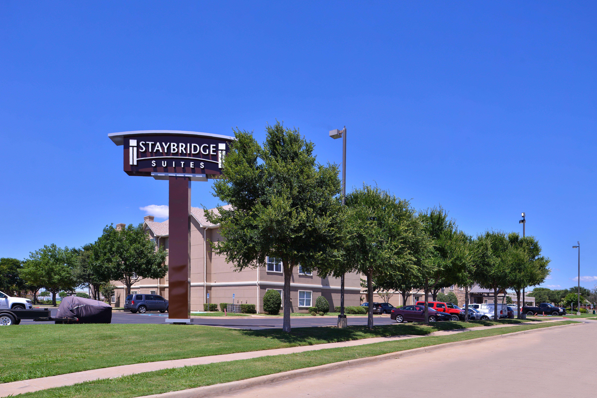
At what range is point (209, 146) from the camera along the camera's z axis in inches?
873

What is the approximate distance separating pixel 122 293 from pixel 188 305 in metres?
35.1

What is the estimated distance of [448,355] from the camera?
16.0m

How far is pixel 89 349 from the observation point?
13332mm

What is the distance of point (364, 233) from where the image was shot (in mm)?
21017

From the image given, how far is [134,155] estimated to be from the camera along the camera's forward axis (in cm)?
2137

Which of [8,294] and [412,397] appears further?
[8,294]

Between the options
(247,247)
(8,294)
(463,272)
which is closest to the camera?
(247,247)

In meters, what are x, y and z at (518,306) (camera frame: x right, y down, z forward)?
(21.12, 10.37, 44.26)

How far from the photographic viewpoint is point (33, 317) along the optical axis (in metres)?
20.3

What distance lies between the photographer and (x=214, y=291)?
4353cm

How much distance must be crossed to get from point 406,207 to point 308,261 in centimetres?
875

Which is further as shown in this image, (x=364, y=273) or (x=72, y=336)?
(x=364, y=273)

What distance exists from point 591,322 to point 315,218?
132ft

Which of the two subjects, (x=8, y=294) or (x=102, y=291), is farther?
(x=8, y=294)

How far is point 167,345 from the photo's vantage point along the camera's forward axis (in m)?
14.6

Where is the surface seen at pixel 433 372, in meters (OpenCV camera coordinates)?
(3.49, 4.51, 11.94)

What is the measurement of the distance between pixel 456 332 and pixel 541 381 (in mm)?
15500

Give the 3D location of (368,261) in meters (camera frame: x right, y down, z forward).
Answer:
(3.23, 2.90, 21.39)

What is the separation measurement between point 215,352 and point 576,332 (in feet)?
86.0

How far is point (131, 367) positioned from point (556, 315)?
208 ft

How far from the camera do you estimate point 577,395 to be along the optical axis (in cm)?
923

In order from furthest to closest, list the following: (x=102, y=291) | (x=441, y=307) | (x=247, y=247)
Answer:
(x=102, y=291) > (x=441, y=307) > (x=247, y=247)
